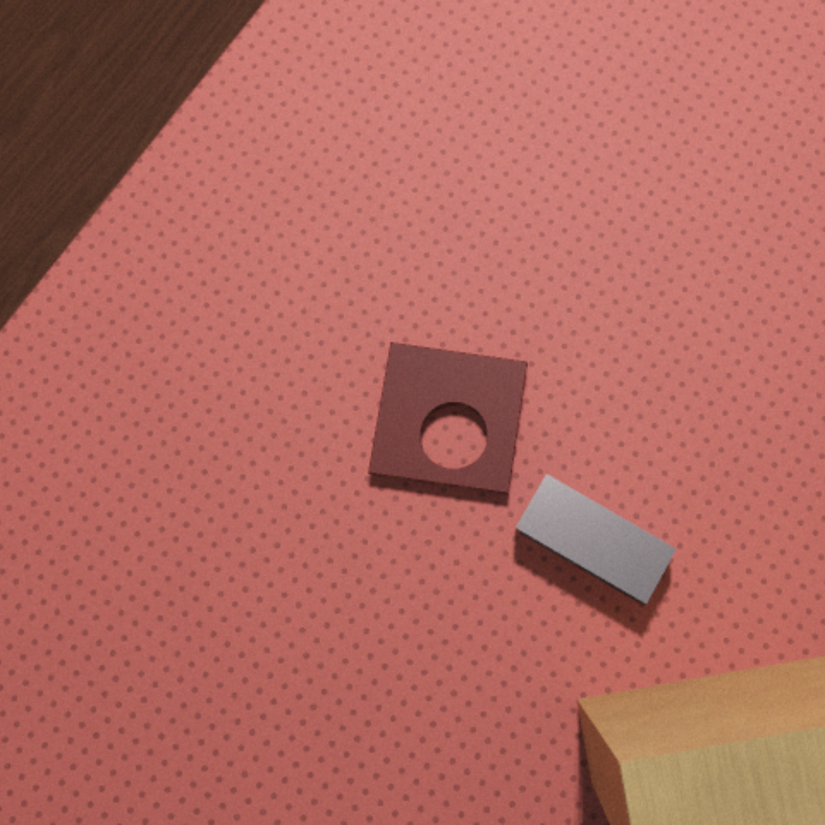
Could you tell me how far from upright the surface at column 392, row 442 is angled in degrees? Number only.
90

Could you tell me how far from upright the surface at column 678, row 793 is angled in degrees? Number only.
90

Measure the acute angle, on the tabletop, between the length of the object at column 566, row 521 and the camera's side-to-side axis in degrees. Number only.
31

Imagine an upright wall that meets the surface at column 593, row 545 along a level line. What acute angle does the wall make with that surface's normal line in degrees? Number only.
0

